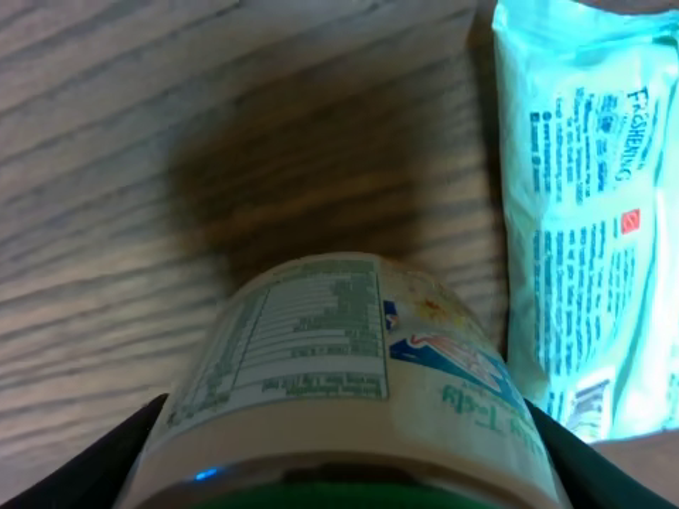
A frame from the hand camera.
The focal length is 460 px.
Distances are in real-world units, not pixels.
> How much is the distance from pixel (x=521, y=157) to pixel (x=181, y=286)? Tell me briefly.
About 0.093 meters.
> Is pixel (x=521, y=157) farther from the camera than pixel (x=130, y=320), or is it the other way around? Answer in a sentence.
Pixel (x=130, y=320) is further away.
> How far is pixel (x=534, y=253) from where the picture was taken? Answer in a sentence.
It's about 0.114 meters away.
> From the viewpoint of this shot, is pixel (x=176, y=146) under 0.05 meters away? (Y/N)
N
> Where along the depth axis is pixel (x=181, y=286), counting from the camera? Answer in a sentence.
It's 0.125 meters away.
